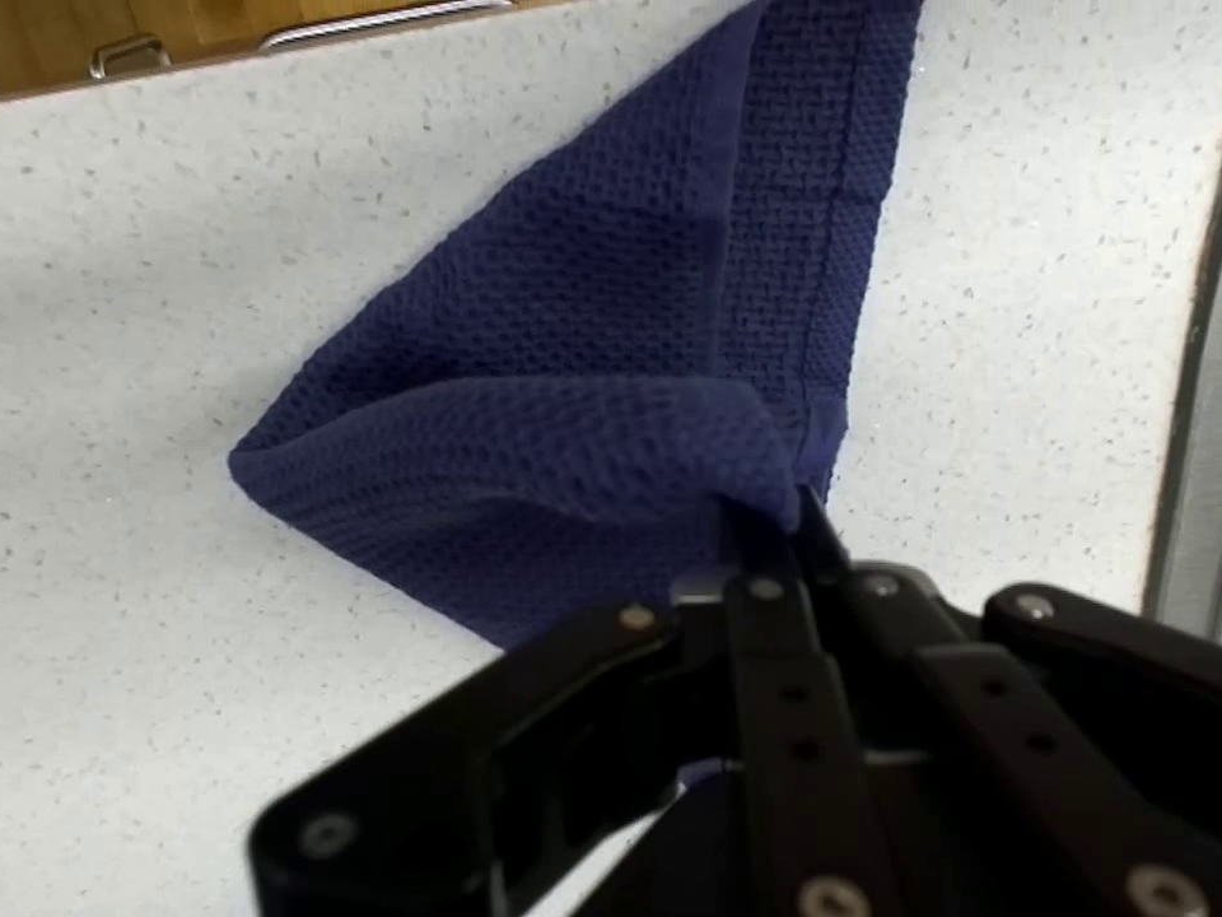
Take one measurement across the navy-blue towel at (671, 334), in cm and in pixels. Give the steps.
True size ≈ 20.7 cm
Edge pixels: (385, 579), (895, 144)
Apparent size = √((895 − 385)² + (579 − 144)²) = 670 px
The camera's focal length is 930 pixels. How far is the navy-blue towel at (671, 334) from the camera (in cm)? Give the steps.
Distance from the camera = focal length × true size ÷ apparent size = 930 × 20.7 ÷ 670 = 28.7 cm
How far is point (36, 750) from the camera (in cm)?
35.4
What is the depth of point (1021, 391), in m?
0.320
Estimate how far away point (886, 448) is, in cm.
32.7
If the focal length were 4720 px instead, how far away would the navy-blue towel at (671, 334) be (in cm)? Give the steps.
Distance from the camera = focal length × true size ÷ apparent size = 4720 × 20.7 ÷ 670 = 145.8 cm
